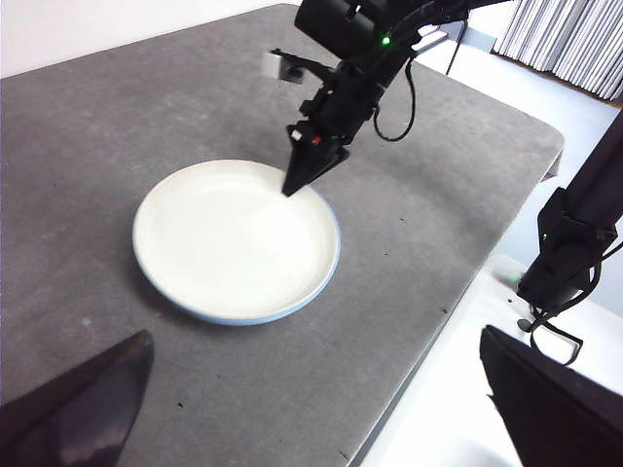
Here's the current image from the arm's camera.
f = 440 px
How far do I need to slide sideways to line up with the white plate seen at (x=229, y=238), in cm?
Something like 10.6 centimetres to the left.
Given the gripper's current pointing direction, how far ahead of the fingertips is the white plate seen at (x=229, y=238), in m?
The white plate seen at (x=229, y=238): 0.376 metres.
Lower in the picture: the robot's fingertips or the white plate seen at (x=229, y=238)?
The robot's fingertips are lower in the picture.
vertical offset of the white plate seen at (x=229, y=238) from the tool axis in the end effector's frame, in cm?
Shift 11.5 centimetres down.
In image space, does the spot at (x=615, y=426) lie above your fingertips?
No.
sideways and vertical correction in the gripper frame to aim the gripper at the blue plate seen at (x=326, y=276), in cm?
The gripper should go 0.7 centimetres to the right and 14.8 centimetres down.
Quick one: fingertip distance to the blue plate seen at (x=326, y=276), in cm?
37.4 centimetres in a straight line.
